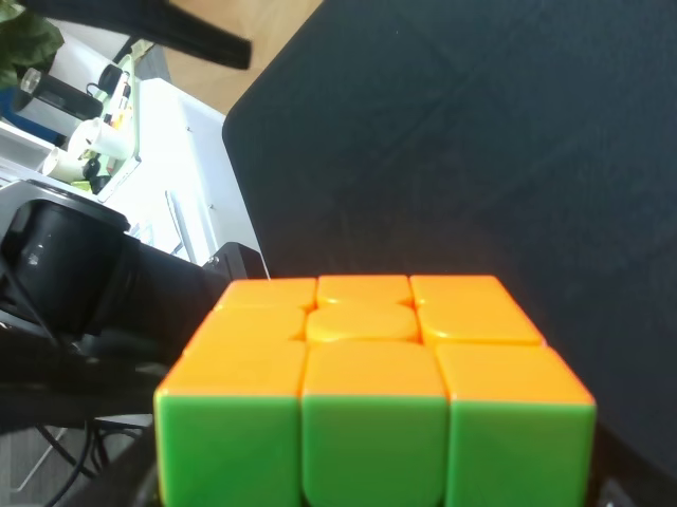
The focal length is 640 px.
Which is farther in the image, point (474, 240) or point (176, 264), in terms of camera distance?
point (176, 264)

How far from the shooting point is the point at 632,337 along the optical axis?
0.335 m

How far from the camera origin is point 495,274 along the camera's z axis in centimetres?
40.0

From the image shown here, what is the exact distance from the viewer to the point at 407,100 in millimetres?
506

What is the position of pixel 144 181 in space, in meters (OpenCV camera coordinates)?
(-0.399, -0.151, 1.319)

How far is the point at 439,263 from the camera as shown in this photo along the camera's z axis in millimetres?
432

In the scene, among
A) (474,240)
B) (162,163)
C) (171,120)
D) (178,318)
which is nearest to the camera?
(474,240)

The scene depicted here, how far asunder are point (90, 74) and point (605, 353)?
2662 millimetres

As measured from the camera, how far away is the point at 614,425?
32.8 cm

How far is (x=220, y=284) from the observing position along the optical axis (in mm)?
507

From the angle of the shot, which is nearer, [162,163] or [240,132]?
[240,132]

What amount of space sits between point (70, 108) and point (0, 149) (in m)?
0.186

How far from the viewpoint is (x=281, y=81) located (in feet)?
2.092

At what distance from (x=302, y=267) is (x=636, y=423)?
0.921 feet

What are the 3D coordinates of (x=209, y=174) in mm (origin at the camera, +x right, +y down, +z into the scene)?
(-277, -171, 1370)

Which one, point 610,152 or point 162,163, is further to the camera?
point 162,163

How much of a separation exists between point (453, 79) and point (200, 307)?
0.253 m

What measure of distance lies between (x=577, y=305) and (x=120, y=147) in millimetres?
1258

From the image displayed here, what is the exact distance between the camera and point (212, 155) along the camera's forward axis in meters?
1.447

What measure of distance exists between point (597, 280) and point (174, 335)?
0.941ft

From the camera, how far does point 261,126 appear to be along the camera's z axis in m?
0.635

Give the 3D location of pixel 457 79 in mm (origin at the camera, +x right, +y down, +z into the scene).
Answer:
(86, -130, 478)

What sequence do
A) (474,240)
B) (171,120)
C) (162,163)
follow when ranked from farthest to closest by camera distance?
(171,120) → (162,163) → (474,240)
